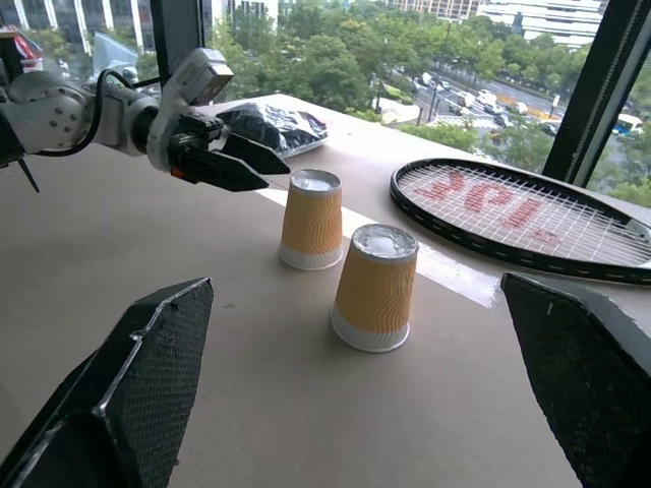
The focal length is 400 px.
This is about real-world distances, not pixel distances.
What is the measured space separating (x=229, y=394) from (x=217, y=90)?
0.886 feet

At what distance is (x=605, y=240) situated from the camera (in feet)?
1.57

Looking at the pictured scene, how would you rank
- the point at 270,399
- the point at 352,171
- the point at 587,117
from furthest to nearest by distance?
the point at 587,117 → the point at 352,171 → the point at 270,399

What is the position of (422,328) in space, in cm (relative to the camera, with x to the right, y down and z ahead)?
(8.7, 7.2, 33.9)

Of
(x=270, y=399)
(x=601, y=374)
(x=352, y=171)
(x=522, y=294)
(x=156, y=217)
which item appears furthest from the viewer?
(x=352, y=171)

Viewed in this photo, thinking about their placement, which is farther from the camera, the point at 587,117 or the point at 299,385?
the point at 587,117

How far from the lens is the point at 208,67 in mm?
346

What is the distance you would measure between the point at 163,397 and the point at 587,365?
7.7 centimetres

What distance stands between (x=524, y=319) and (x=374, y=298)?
0.705 ft

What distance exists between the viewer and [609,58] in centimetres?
79.6

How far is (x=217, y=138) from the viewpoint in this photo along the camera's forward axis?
16.01 inches

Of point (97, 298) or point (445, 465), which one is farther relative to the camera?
point (97, 298)

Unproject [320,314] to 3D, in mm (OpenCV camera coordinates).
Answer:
(1, 62, 349)

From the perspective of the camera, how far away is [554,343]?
0.08 m

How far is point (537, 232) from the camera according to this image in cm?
48.6

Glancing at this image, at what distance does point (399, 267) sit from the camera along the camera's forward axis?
11.70 inches

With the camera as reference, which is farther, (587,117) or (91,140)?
(587,117)

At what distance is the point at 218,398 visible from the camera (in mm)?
272

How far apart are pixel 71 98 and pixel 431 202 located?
42.0cm

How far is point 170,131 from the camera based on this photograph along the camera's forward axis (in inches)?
14.45

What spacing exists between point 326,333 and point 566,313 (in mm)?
264

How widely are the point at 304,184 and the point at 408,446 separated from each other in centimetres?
24.1

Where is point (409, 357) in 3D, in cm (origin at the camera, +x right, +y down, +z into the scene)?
(7.0, 8.8, 31.1)
